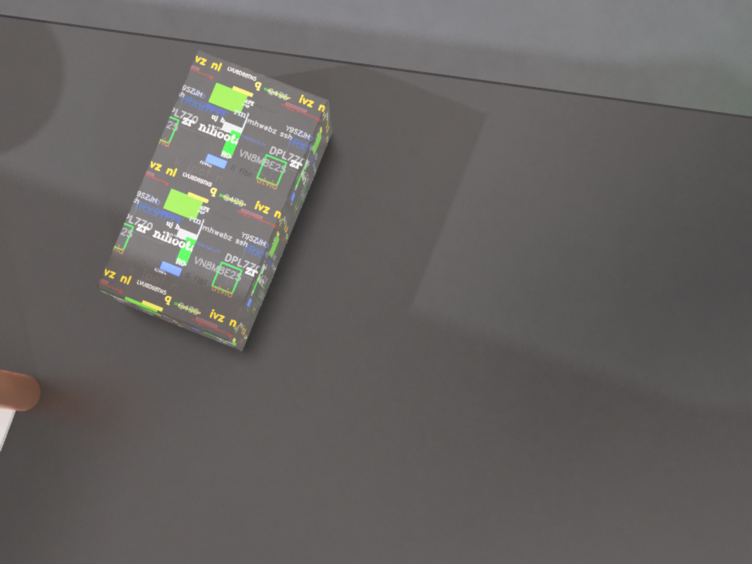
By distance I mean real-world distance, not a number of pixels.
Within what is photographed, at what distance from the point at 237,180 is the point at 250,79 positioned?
0.168 ft

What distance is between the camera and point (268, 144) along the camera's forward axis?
668 millimetres

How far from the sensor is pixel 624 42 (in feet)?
4.545

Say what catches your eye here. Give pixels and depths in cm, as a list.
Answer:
- box (218, 200): 66.5 cm

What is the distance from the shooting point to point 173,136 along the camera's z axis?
0.668 meters

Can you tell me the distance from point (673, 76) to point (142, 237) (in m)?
0.852

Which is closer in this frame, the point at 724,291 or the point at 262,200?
the point at 262,200

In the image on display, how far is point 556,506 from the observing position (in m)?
0.715

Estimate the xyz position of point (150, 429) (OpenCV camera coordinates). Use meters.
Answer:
(-0.120, 0.078, 0.719)

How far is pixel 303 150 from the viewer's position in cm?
66.8

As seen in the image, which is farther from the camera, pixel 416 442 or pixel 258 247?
pixel 416 442

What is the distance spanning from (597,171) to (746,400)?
0.146 metres

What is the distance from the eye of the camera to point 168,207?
664 mm

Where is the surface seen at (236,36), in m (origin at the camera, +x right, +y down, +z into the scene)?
(-0.142, -0.250, 1.385)

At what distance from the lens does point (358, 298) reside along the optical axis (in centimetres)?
72.8

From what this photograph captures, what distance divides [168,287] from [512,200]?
0.196 metres

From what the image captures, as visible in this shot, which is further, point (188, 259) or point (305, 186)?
point (305, 186)

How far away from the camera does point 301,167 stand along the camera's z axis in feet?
2.191
